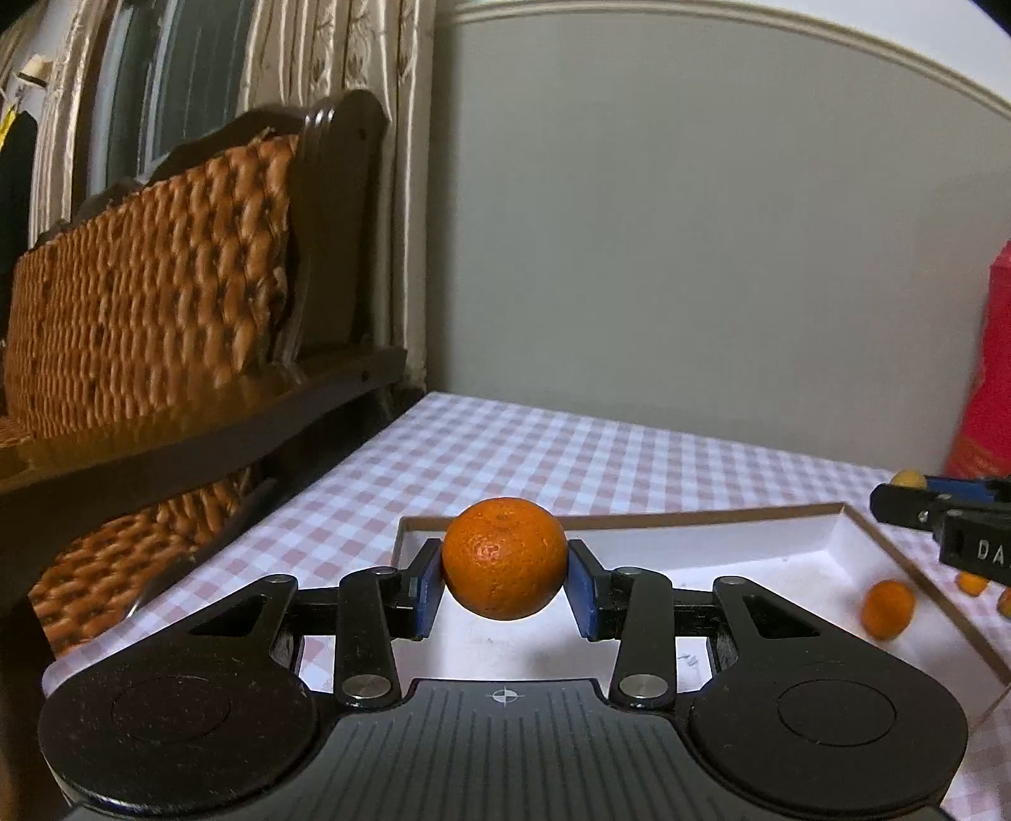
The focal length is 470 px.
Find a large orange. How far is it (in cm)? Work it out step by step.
Position in the image: (503, 548)
Endpoints: (441, 558), (567, 558)
Size in the image = 567 - 441 = 126 px
Physical size: about 3.7 cm
Distance from the camera = focal length * physical size / size in the image = 470 * 3.7 / 126 = 13.8 cm
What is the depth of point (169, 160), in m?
0.553
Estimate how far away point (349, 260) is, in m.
0.516
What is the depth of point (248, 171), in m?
0.446
